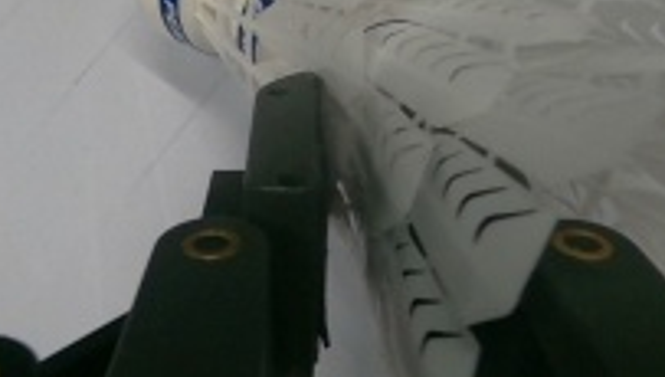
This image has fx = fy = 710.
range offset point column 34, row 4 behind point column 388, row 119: 7.0 centimetres
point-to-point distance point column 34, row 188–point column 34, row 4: 4.9 centimetres
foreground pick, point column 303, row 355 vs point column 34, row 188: point column 303, row 355
